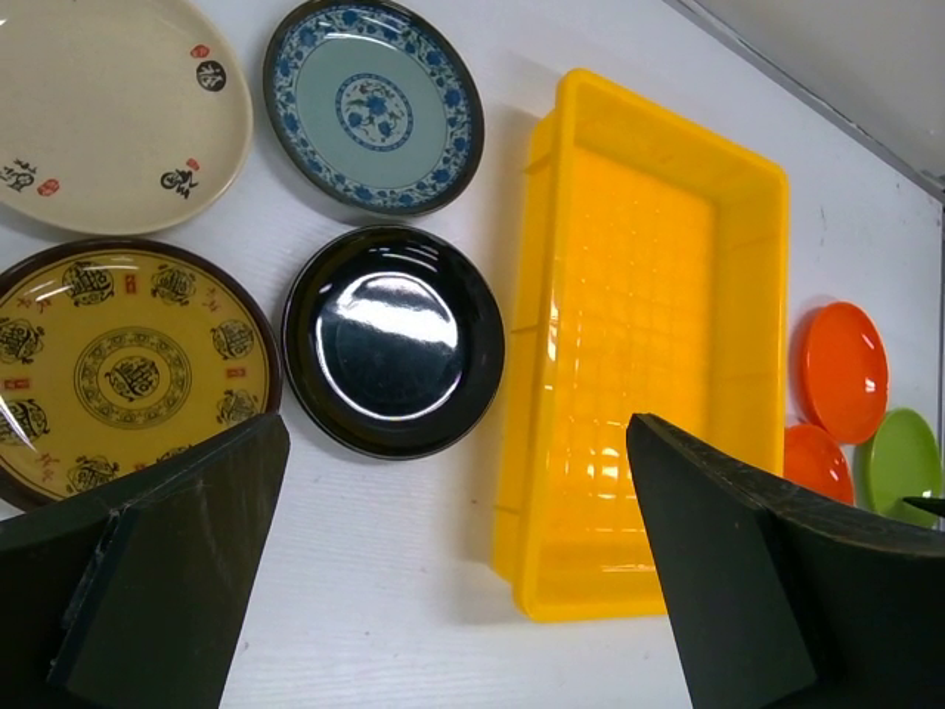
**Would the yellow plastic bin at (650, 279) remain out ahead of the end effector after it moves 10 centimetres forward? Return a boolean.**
True

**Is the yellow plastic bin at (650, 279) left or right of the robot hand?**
Right

